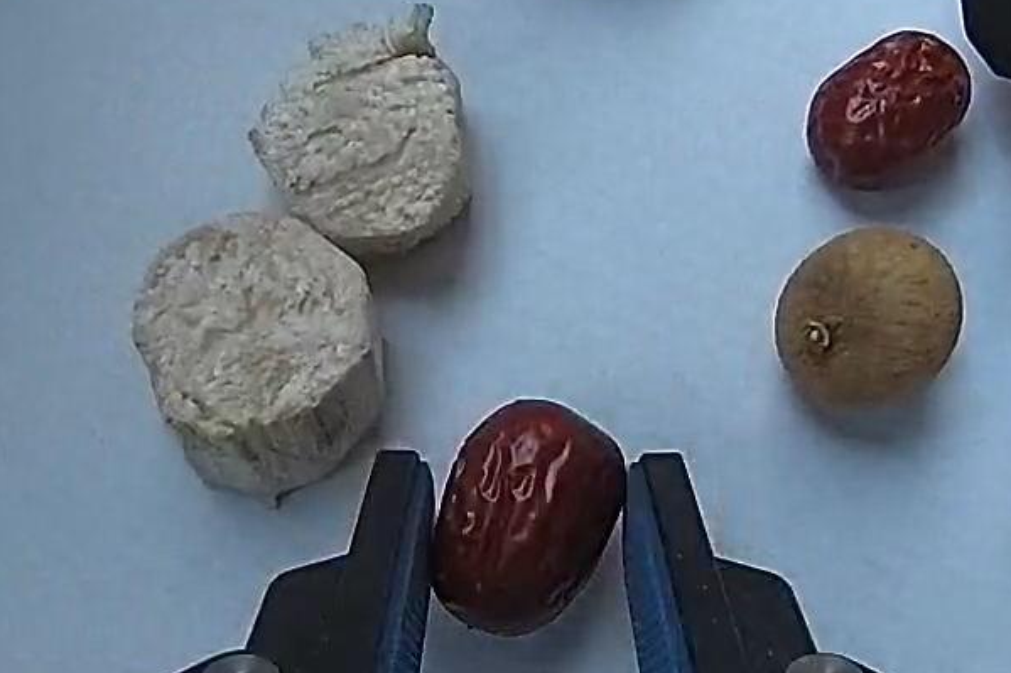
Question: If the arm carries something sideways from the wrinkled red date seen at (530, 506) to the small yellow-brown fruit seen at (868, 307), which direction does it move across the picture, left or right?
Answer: right

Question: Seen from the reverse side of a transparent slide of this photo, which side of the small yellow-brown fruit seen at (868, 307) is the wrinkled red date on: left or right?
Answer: right

